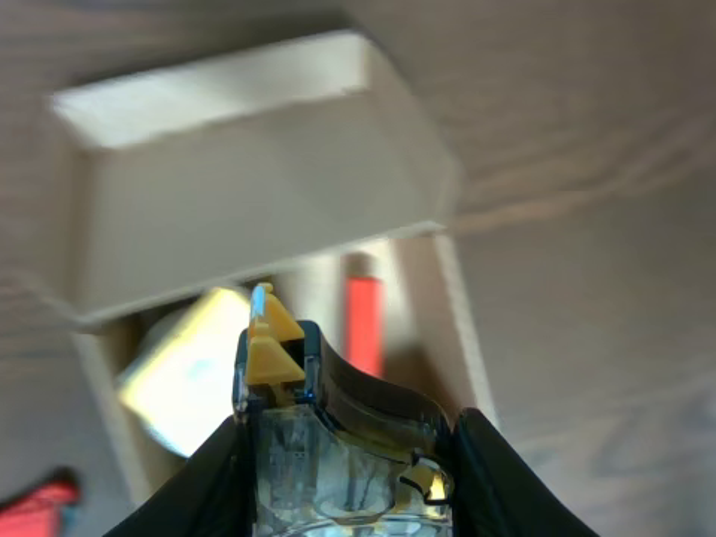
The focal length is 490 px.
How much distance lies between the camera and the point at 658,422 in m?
0.412

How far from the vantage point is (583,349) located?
1.297 feet

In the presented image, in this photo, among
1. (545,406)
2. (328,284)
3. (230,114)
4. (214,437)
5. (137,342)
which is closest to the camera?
(214,437)

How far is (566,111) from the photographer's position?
383mm

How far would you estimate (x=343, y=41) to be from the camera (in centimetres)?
30.6

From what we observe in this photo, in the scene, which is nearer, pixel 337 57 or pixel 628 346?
pixel 337 57

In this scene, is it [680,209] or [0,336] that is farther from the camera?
[680,209]

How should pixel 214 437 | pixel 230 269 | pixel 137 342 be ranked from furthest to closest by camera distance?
pixel 137 342
pixel 230 269
pixel 214 437

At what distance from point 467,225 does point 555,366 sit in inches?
5.31

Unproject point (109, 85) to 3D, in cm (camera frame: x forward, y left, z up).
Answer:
(28.2, 14.8, 10.9)

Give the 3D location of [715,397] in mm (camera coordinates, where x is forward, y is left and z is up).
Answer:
(421, -307, -111)

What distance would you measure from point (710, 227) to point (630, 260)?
3.17 inches

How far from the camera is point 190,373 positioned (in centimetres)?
24.6

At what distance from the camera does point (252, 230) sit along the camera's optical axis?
0.260 meters

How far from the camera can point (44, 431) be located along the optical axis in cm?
32.1

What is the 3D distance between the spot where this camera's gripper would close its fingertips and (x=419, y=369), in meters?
0.280

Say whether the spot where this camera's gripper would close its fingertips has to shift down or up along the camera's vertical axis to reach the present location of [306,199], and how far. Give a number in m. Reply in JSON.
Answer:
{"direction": "up", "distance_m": 0.073}

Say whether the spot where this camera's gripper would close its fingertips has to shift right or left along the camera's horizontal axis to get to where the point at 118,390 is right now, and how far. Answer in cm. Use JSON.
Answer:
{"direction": "left", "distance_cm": 11.9}

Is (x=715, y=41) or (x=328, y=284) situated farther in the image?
(x=715, y=41)

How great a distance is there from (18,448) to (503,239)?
0.376 metres

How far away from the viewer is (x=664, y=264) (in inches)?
15.98

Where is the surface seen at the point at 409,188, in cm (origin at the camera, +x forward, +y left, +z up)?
(27.1, -2.8, 4.4)

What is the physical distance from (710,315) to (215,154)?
0.420 meters

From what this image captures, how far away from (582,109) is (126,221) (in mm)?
344

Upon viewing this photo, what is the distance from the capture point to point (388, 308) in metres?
0.361

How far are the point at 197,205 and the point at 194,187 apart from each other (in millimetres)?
15

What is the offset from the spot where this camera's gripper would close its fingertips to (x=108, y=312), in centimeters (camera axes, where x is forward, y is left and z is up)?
(14.1, 12.0, 1.2)
